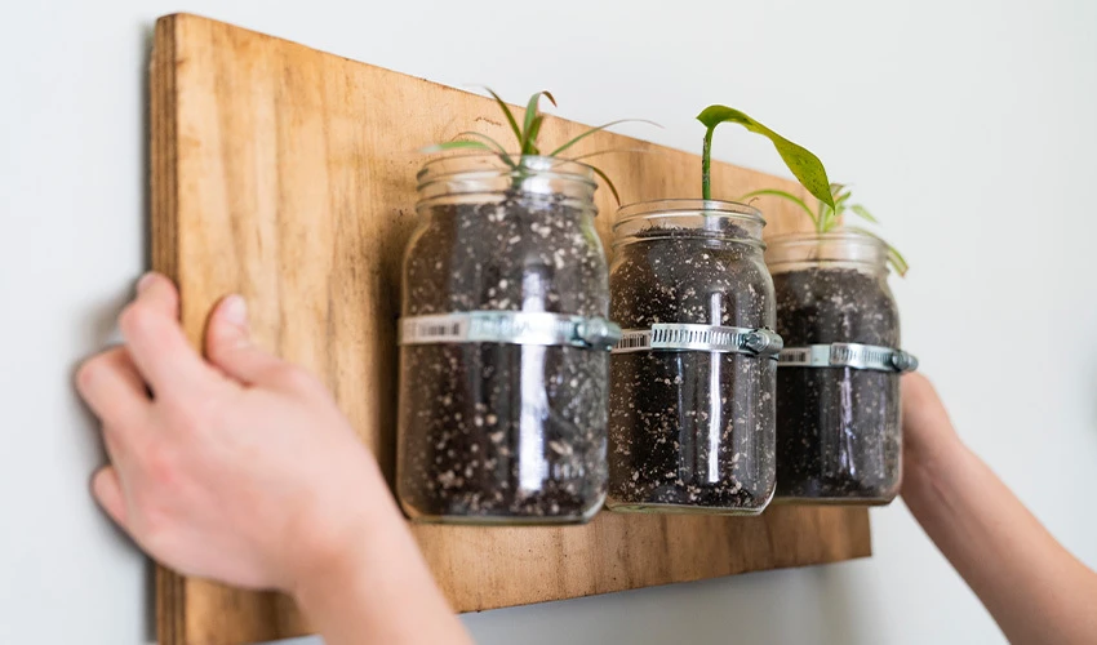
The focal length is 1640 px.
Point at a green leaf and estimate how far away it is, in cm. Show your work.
Location: (782, 145)
Endpoints: (697, 115), (829, 182)
Size in the image = √((829 − 697)² + (182 − 115)²) = 148 px
Physical size ≈ 7.8 cm
Distance from the camera = focal length × physical size ÷ size in the image = 1640 × 7.8 ÷ 148 = 86.4 cm
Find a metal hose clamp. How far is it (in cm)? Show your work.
Location: (509, 329)
Endpoints: (400, 327), (620, 332)
Size in the image = √((620 − 400)² + (332 − 327)²) = 220 px
Physical size ≈ 9.9 cm
Distance from the camera = focal length × physical size ÷ size in the image = 1640 × 9.9 ÷ 220 = 73.8 cm
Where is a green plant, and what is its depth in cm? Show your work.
Location: (527, 139)
Endpoints: (426, 147), (653, 124)
Size in the image = √((653 − 426)² + (147 − 124)²) = 228 px
Physical size ≈ 11.1 cm
Distance from the camera = focal length × physical size ÷ size in the image = 1640 × 11.1 ÷ 228 = 79.8 cm
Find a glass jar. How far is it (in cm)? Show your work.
Location: (505, 346)
Endpoints: (500, 521), (515, 158)
Size in the image = √((515 − 500)² + (521 − 158)²) = 363 px
Physical size ≈ 16.5 cm
Distance from the camera = focal length × physical size ÷ size in the image = 1640 × 16.5 ÷ 363 = 74.5 cm
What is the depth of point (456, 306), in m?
0.738
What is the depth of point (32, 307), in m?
0.709
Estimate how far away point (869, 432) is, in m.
0.915
